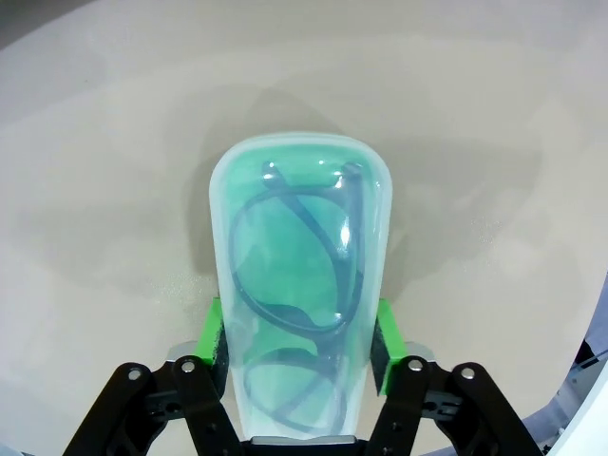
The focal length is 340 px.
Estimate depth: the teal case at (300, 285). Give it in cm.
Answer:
12.1
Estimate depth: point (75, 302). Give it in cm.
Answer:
15.2
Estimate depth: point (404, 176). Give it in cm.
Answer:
13.7
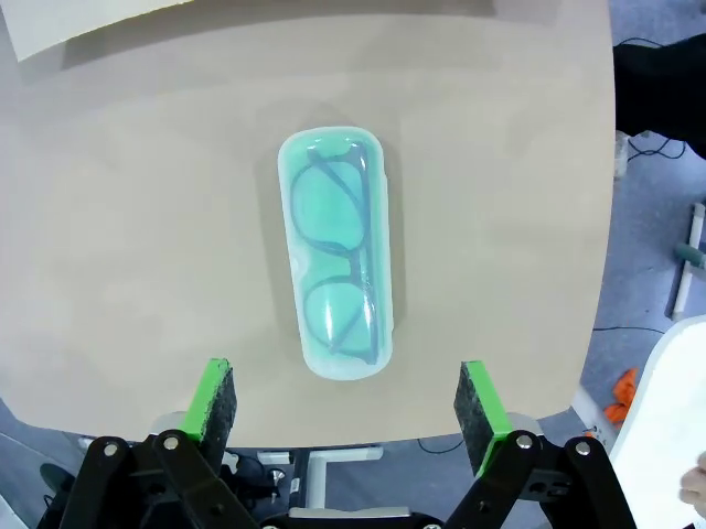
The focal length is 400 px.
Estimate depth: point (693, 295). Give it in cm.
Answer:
124.3
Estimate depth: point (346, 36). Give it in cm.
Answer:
21.4
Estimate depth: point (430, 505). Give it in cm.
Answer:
158.7
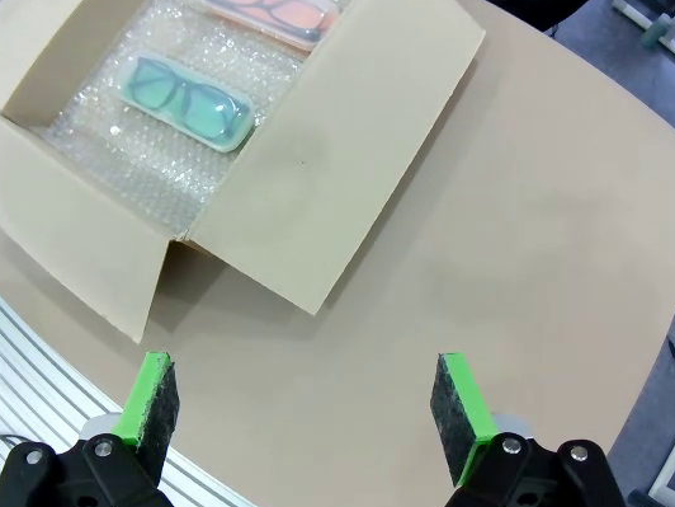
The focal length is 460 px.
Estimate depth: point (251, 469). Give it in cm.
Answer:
40.5
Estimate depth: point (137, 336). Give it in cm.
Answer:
38.6
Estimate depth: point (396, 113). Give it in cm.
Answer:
39.3
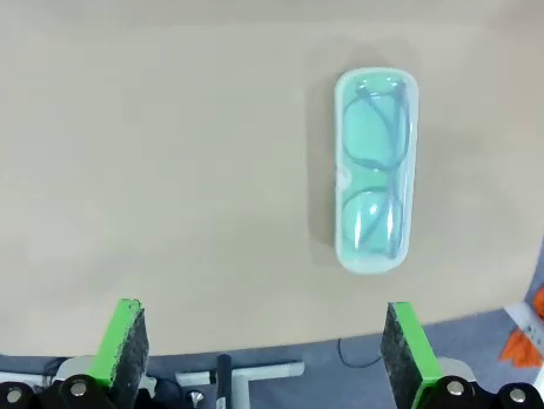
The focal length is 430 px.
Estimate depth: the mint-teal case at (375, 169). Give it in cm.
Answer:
31.2
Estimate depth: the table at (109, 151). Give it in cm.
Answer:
30.5
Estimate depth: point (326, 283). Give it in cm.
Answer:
37.4
